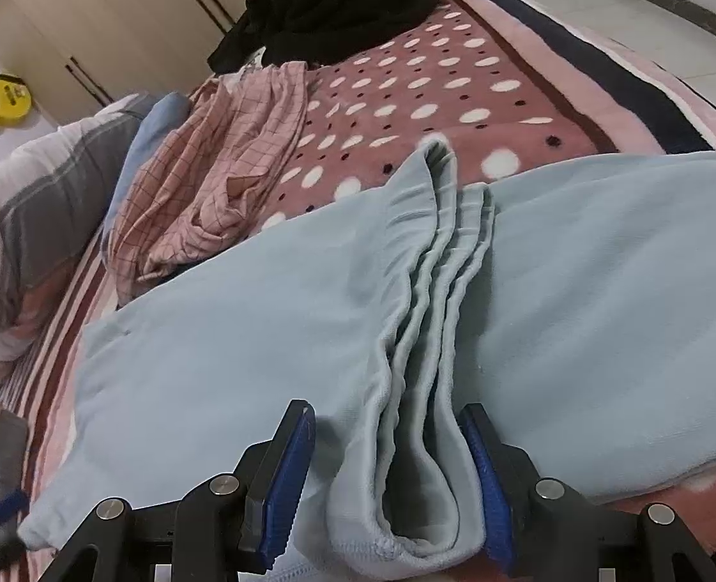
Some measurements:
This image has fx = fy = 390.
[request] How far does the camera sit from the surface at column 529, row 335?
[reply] 119 mm
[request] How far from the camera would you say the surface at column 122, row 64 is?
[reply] 1568 mm
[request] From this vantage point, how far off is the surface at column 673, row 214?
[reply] 112 mm
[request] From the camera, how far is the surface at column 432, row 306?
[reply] 129 mm
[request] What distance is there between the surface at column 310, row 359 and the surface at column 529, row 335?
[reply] 86 mm
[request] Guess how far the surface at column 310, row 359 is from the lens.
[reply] 159 mm
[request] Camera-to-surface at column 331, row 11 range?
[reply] 421 mm
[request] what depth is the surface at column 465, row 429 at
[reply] 102 mm
